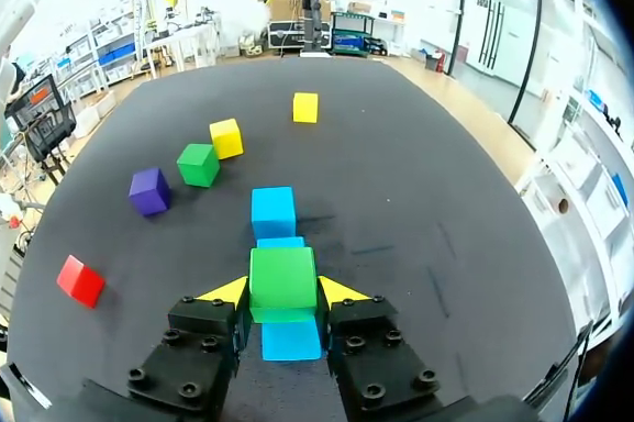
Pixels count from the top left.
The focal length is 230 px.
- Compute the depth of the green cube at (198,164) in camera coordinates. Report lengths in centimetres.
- I'd say 19.6 cm.
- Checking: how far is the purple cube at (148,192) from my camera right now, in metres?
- It's about 0.177 m away.
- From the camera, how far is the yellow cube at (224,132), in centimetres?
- Its depth is about 23.0 cm.
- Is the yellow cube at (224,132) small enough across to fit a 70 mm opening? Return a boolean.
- True
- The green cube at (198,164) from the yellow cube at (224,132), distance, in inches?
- I get 2.1 in.
